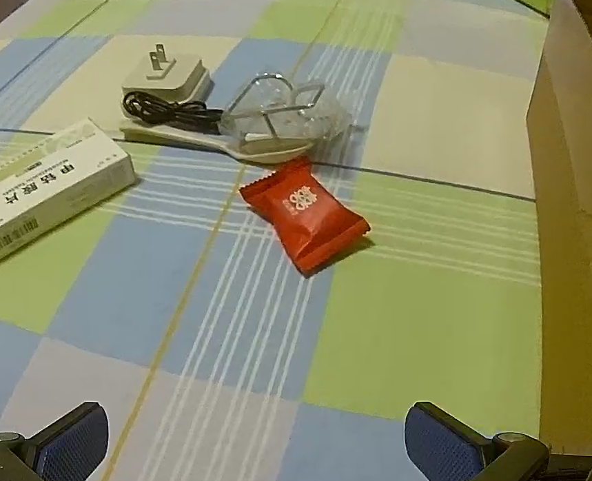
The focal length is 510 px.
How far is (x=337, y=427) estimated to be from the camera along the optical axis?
0.737ft

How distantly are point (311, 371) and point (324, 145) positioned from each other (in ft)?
0.573

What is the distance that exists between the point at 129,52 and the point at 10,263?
0.267 m

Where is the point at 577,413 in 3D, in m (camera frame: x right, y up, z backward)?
(0.112, -0.064, -0.173)

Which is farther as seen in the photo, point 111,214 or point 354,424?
point 111,214

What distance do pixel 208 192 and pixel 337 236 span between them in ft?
0.312

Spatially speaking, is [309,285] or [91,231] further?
[91,231]

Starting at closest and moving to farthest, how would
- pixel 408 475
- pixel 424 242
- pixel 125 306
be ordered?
pixel 408 475 → pixel 125 306 → pixel 424 242

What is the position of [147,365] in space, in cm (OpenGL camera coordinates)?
(-7.4, -6.2, -24.6)

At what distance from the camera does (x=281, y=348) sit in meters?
0.254

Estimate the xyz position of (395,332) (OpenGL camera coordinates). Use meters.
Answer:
(0.052, -0.046, -0.259)

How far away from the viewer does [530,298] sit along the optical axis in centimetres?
27.3

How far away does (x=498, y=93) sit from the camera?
41.1 centimetres

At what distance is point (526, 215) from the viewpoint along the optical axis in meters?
0.316

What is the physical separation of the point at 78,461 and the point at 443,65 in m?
0.441

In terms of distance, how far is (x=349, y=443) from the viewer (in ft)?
0.719

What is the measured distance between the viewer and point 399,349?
253 millimetres

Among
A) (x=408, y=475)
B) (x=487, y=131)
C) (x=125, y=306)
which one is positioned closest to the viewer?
(x=408, y=475)

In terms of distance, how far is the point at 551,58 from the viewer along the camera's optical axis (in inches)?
12.03

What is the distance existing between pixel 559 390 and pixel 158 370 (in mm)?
193

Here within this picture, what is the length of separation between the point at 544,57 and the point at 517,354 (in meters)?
0.217

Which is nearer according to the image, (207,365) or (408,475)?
(408,475)

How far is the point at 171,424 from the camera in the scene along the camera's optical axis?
225 millimetres
